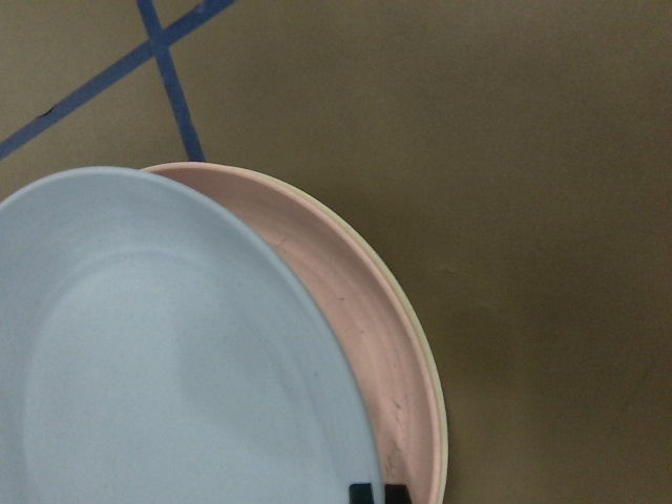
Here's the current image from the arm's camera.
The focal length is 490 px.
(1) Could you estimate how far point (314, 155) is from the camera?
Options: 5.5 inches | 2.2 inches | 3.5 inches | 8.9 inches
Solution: 8.9 inches
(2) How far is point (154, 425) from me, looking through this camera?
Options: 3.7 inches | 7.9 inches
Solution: 7.9 inches
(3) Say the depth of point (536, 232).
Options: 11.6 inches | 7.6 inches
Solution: 7.6 inches
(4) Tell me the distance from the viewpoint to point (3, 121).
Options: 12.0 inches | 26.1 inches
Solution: 12.0 inches
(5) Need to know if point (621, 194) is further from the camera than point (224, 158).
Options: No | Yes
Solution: No
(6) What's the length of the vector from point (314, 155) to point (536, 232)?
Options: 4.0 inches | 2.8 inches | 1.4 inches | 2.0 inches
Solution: 4.0 inches
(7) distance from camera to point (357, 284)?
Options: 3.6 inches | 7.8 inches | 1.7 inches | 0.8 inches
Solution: 7.8 inches
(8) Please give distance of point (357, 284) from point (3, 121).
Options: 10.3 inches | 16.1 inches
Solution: 10.3 inches
